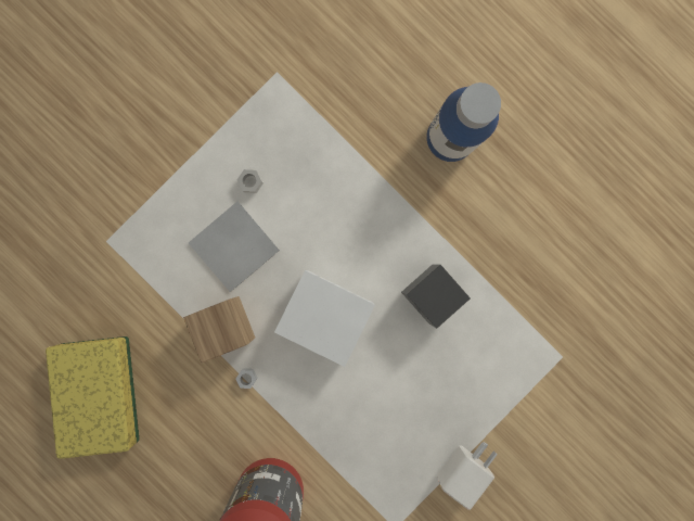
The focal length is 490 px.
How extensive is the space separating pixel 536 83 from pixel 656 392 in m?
0.308

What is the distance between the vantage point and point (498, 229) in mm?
450

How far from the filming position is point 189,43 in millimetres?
448

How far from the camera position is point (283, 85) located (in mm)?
448

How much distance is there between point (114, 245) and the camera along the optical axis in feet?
1.457

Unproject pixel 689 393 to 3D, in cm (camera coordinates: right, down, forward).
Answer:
(31.7, 12.3, 45.1)

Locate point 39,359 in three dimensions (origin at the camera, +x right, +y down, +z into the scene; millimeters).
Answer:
(-279, 90, 442)

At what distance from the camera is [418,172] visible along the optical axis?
44.9 cm

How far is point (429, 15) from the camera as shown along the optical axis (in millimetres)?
451

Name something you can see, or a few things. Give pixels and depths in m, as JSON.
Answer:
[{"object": "tile", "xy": [233, 246], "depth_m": 0.442}, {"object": "cube", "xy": [436, 295], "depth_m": 0.409}, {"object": "block", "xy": [324, 318], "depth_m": 0.415}, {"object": "nut", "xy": [242, 382], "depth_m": 0.439}, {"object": "bottle", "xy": [464, 122], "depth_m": 0.365}, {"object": "plug", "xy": [466, 475], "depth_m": 0.416}]

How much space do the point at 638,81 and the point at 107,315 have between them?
53.5cm

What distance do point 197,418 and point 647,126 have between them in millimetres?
496

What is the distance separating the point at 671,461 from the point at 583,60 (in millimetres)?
381

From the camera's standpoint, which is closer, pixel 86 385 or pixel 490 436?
pixel 86 385

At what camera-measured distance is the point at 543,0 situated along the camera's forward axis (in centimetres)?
45.3

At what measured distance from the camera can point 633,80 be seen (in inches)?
17.86

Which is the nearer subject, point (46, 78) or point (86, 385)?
point (86, 385)
